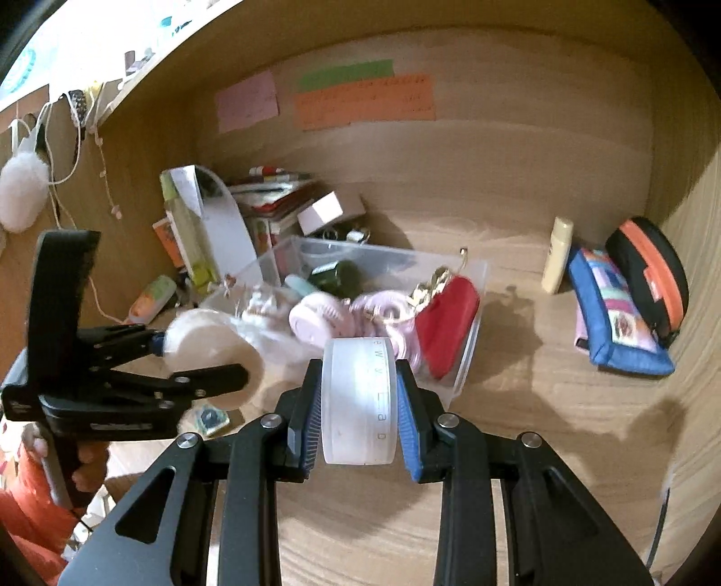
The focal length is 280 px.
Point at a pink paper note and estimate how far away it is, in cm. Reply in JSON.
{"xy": [248, 102], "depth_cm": 34.9}
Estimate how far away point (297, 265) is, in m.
0.374
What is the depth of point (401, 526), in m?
0.140
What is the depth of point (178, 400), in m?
0.122
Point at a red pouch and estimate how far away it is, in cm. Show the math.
Pixel: (444, 322)
Endpoints: (425, 361), (463, 276)
Span in the image = sqrt((463 - 425)**2 + (361 - 276)**2) = 93 px
Real span ~ 8.1 cm
Depth = focal length * real span / span in the image = 280 * 8.1 / 93 = 24.4 cm
